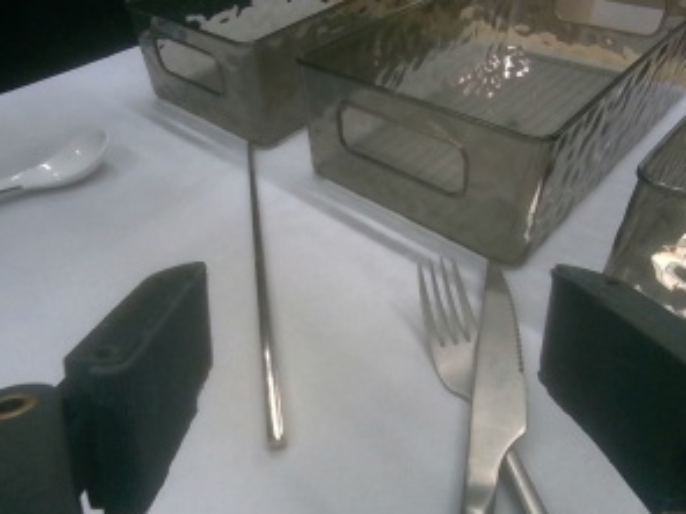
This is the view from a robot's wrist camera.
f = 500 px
Tell me the distance between the camera and the spot at pixel (x=307, y=380). (Unit: meters)
=> 0.221
If you stretched a string from the spot at pixel (x=230, y=285) straight to the spot at pixel (x=12, y=61), how long would it be in meters?
=> 0.686
Who is nearer to the camera, the spot at pixel (x=643, y=45) or the spot at pixel (x=511, y=420)?
=> spot at pixel (x=511, y=420)
